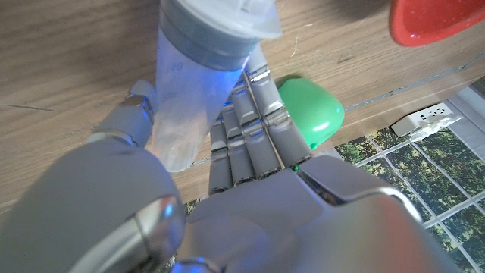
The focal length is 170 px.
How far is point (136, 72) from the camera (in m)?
0.12
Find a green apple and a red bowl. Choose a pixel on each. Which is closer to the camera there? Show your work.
Green apple: pixel (312, 112), depth ≈ 15.8 cm
Red bowl: pixel (435, 18), depth ≈ 11.6 cm
Compare the depths: 11.6 < 15.8
Answer: red bowl
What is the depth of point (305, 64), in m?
0.17
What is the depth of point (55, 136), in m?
0.14
